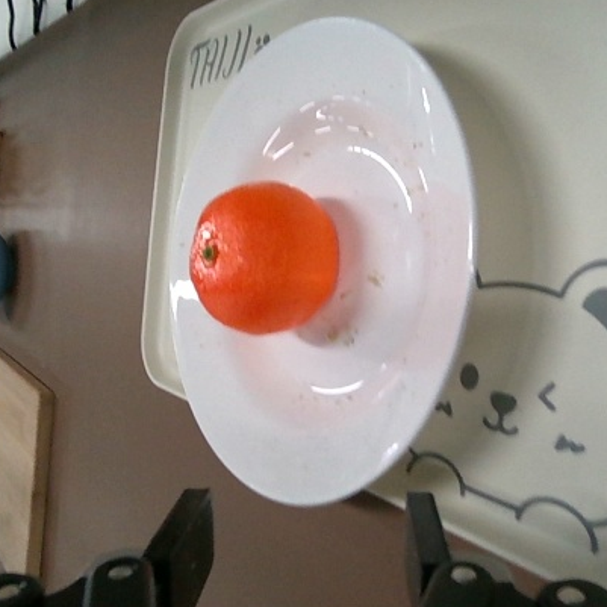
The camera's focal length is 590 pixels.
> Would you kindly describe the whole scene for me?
An orange citrus fruit sits in a shiny white oval dish, which rests partly on a cream tray printed with a winking cartoon bear. The tray lies on a brownish surface, with part of a wooden board at the left edge. Two black gripper jaws are visible at the bottom of the view.
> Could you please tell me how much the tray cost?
Sorry, I can't tell from the photo.
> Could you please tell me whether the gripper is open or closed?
The gripper is open, with a wide gap between its two jaws.
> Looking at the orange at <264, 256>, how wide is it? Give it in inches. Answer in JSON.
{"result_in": 2.8}
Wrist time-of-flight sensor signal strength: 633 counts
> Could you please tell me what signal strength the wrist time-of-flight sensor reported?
633 counts.
